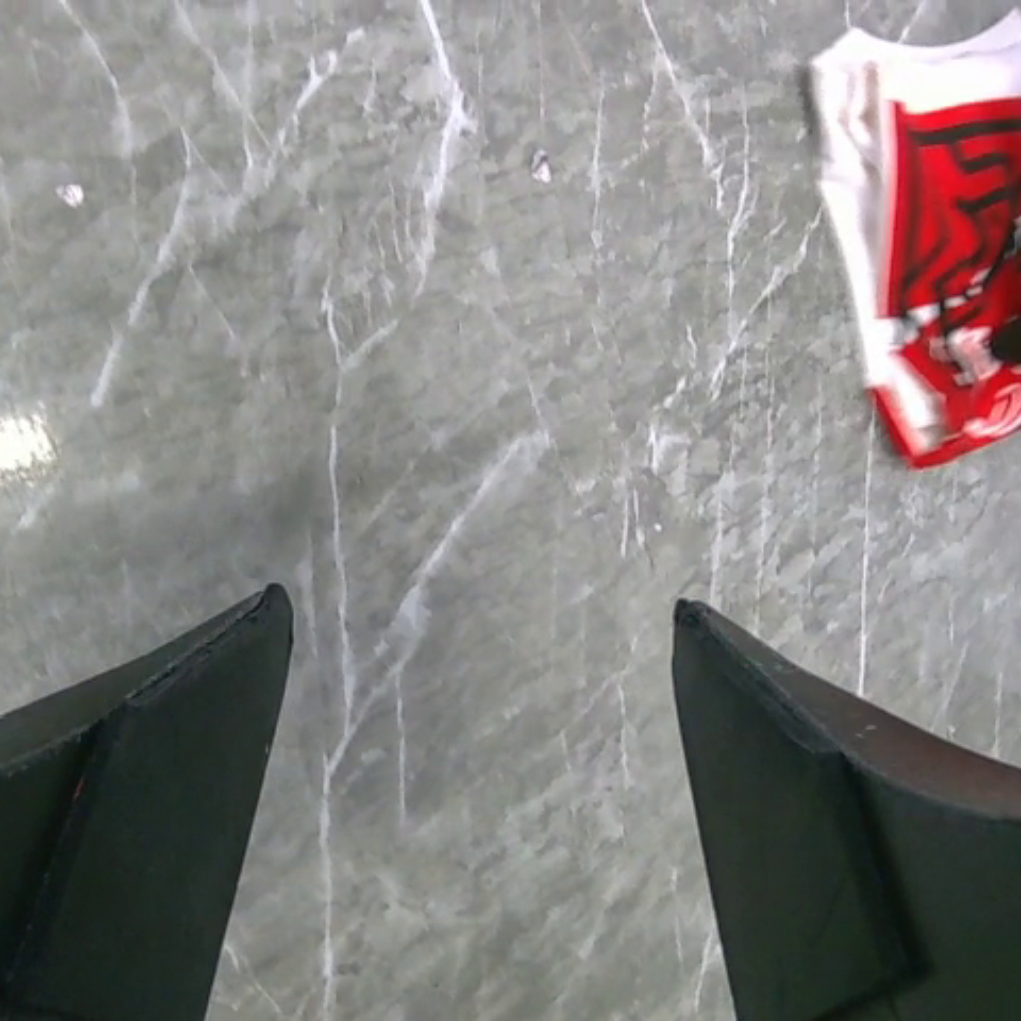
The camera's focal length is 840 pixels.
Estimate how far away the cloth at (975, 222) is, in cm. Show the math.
Physical size ≈ 22.7 cm
Edge pixels: (959, 44), (995, 438)
Size in the image = √((995 − 959)² + (438 − 44)²) = 396 px
Distance from the camera = focal length × physical size ÷ size in the image = 840 × 22.7 ÷ 396 = 48.2 cm
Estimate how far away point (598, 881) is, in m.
0.360
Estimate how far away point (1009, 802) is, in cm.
6.4
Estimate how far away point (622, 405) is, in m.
0.363
